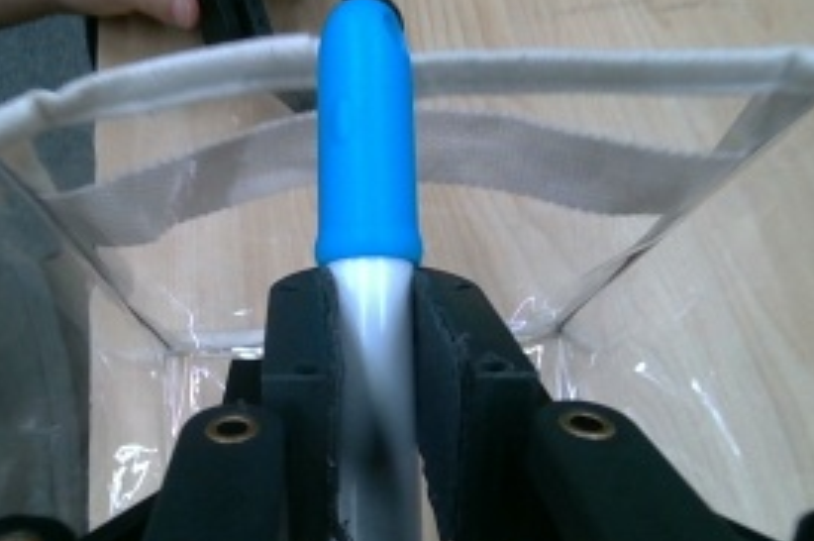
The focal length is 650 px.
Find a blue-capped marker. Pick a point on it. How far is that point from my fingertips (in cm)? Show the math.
Where the fingertips would meet: pixel (364, 314), depth ≈ 11.2 cm
Blue-capped marker: pixel (369, 215), depth ≈ 11.5 cm
Ahead = object depth − fingertip depth = 11.5 − 11.2 = 0.3 cm
Right of the fingertips ≈ 0.1 cm
Down from the fingertips ≈ -1.7 cm
Distance = √(ahead² + right² + down²) = √(0.3² + 0.1² + (-1.7)²) = 1.7 cm
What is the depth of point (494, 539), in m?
0.08
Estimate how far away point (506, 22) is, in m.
0.39
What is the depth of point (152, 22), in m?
0.40
